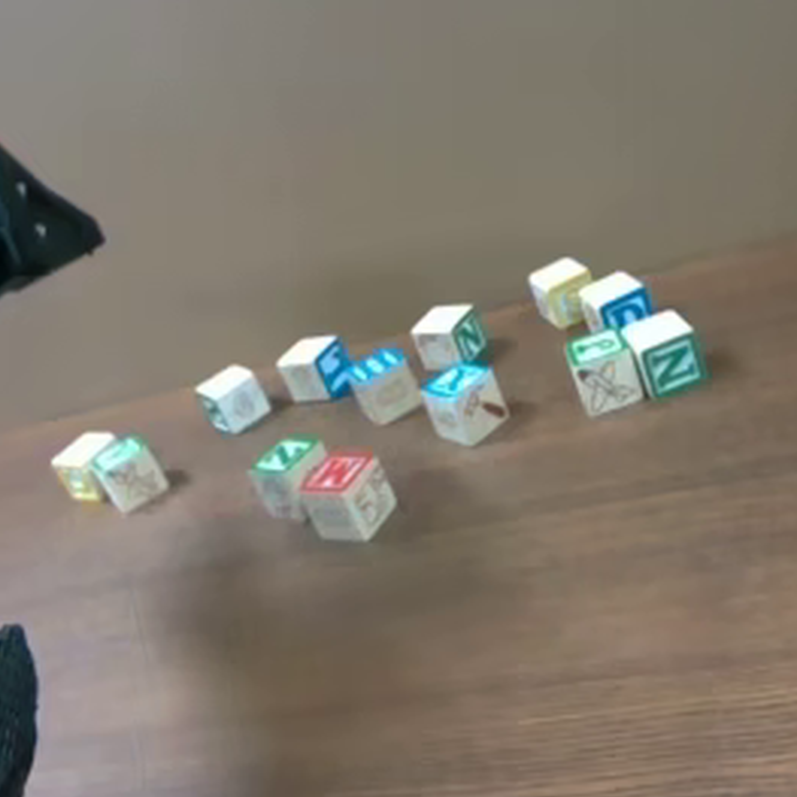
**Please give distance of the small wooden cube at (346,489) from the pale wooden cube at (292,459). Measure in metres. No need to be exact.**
0.05 metres.

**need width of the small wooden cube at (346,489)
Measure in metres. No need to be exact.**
0.04 metres.

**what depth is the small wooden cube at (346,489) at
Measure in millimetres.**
454 millimetres.

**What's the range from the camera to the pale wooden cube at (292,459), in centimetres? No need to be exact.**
50 centimetres.

